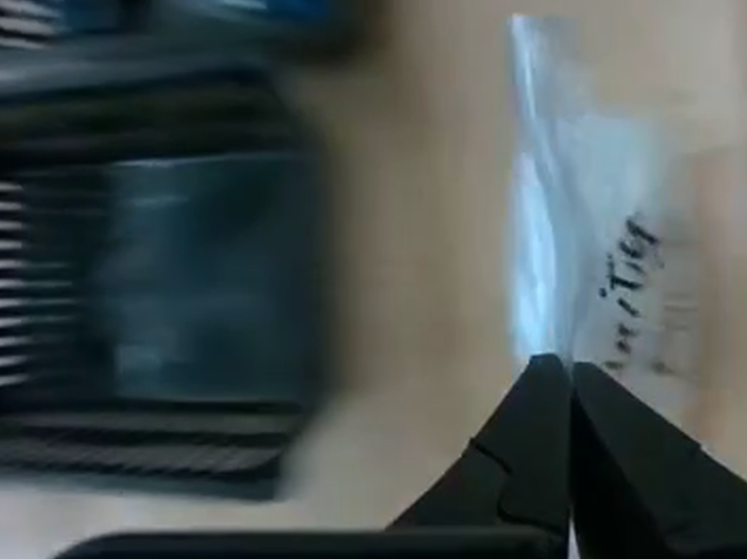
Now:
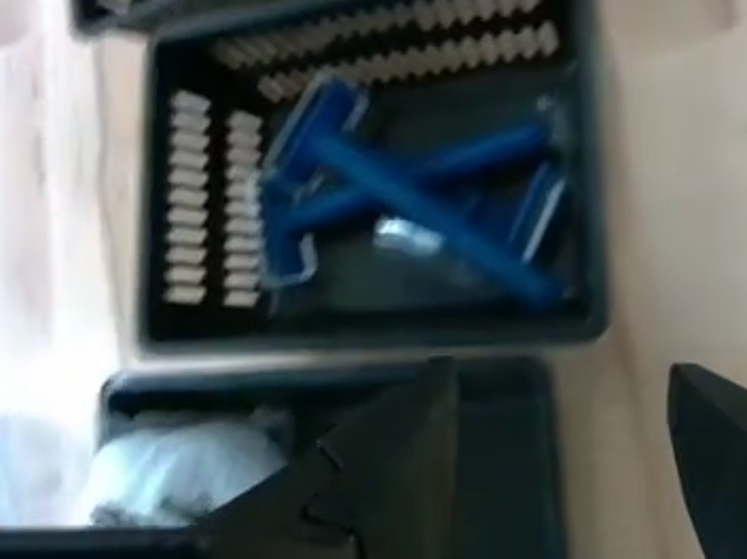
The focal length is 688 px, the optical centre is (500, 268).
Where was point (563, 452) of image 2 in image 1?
[348, 200]
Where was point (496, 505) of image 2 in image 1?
[279, 254]
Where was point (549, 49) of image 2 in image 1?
out of view
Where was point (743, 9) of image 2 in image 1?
out of view
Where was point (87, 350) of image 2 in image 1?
out of view
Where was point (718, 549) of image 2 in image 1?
on the gripper
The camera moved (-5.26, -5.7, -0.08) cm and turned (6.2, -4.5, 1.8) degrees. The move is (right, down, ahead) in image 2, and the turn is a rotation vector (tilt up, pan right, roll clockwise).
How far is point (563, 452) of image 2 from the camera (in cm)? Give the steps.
Match in image 1: (348, 200)
Lens distortion: small
Without the rotation = (348, 200) rotated by (-6.2, 4.5, -1.8) degrees = (404, 279)
Parallax in y = 279 − 452 = -173 px
Pixels from centre = 279 − 268 = 11 px
Depth = (focal length × move down − pixels from centre × move ahead) ÷ parallax = (688 × (-5.7) − 11 × (-0.08)) ÷ (-173) = (-3921.6 − (-0.88)) ÷ (-173) = -3920.72 ÷ (-173) = 22.7 cm
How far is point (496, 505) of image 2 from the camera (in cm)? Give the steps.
Match in image 1: (279, 254)
Lens distortion: small
Without the rotation = (279, 254) rotated by (-6.2, 4.5, -1.8) degrees = (337, 334)
Parallax in y = 334 − 505 = -171 px
Pixels from centre = 334 − 268 = 66 px
Depth = (focal length × move down − pixels from centre × move ahead) ÷ parallax = (688 × (-5.7) − 66 × (-0.08)) ÷ (-171) = (-3921.6 − (-5.28)) ÷ (-171) = -3916.32 ÷ (-171) = 22.9 cm
